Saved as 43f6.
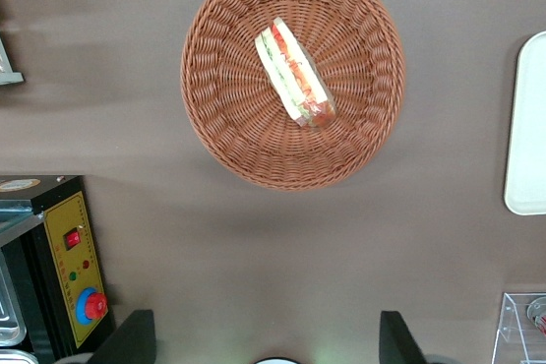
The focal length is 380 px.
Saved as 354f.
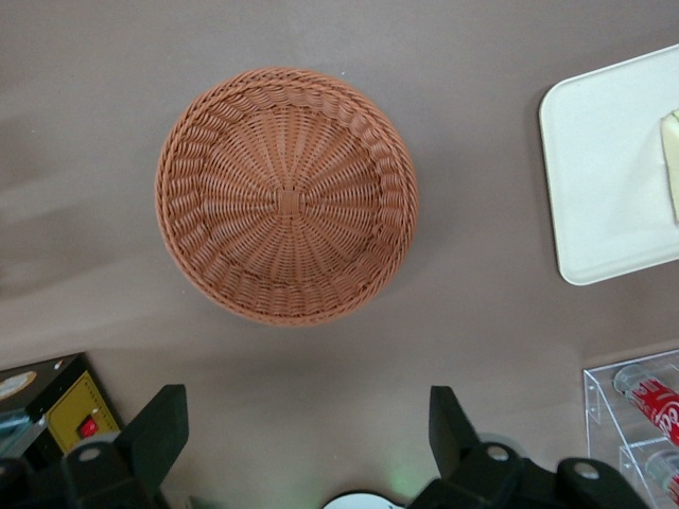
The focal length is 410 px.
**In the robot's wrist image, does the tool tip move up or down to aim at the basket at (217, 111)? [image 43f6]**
Up

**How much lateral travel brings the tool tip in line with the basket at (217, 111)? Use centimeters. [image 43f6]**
Left: 10.2 cm

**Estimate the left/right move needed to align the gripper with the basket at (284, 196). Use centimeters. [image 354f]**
Left: 5.7 cm

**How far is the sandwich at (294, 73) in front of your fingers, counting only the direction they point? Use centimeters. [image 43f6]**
About 31.4 cm

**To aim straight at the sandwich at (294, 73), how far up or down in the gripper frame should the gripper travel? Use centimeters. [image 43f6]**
Up: 14.5 cm

